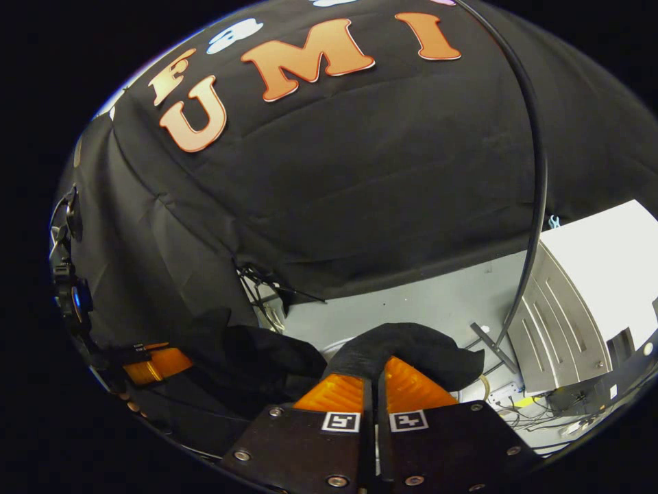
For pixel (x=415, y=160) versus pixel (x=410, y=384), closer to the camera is pixel (x=410, y=384).
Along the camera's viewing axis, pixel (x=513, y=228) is 82 centimeters out.
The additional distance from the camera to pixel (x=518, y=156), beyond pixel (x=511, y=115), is 11 centimeters.
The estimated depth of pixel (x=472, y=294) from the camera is 97 centimeters.
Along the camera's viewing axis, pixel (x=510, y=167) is 61 centimeters out.
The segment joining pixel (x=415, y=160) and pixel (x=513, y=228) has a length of 70 centimeters.
